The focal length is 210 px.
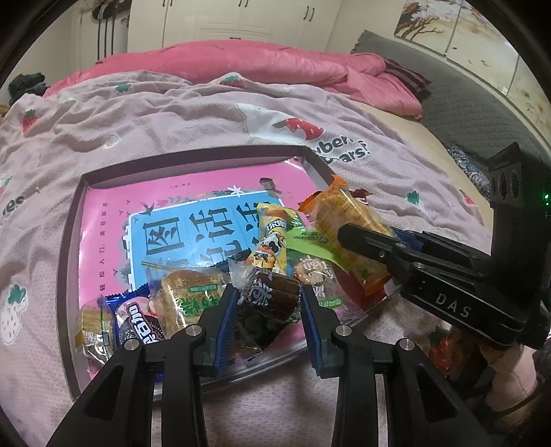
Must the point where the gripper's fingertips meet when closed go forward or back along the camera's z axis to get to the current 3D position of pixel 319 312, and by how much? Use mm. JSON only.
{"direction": "back", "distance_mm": 37}

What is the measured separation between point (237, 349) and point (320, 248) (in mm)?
107

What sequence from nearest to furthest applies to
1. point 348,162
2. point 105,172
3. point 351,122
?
point 105,172, point 348,162, point 351,122

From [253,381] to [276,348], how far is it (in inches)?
1.26

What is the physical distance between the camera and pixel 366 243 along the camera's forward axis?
0.131m

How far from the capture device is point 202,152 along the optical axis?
23.3 cm

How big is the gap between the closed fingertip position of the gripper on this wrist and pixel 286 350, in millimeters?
58

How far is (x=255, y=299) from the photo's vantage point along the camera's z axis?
0.107 metres

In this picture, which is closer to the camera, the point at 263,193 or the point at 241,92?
the point at 263,193

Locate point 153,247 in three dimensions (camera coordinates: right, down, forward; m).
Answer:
(-0.109, 0.011, 0.174)

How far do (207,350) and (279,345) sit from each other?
9.5 cm

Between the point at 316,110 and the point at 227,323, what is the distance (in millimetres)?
484

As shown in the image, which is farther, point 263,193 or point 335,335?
point 263,193

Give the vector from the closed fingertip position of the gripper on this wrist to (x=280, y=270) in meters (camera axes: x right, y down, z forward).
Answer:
(0.007, -0.010, 0.018)

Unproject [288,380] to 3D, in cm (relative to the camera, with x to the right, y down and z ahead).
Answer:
(1.4, 11.3, 13.7)

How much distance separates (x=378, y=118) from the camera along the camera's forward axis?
1.506 feet

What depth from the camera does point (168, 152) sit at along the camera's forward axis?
25.3 centimetres

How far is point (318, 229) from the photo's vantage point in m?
0.181

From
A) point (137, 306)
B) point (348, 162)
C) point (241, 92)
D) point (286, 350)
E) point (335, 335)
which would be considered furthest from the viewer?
point (241, 92)

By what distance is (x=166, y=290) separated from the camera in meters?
0.111

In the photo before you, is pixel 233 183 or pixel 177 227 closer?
pixel 177 227

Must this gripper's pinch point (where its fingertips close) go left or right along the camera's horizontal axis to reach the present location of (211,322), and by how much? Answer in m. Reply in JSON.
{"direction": "left", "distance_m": 0.025}

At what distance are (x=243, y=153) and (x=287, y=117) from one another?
0.136 meters

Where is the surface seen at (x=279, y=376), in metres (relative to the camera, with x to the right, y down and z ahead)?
(0.006, 0.108, 0.138)

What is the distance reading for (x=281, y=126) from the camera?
33.0 centimetres

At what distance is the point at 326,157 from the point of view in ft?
1.033
